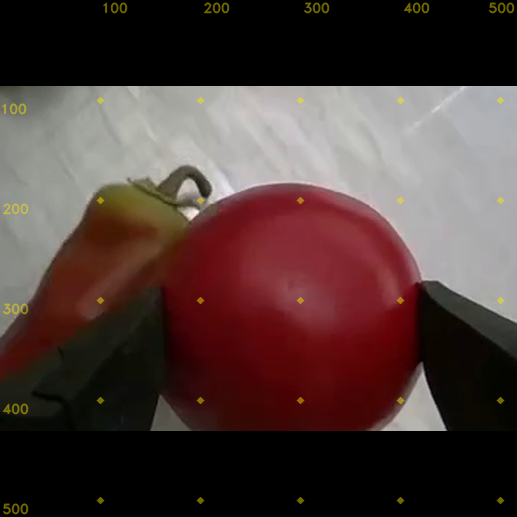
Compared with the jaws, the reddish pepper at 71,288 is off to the left.
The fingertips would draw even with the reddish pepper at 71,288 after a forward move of 2.3 cm.
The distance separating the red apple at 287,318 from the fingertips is 2.0 cm.
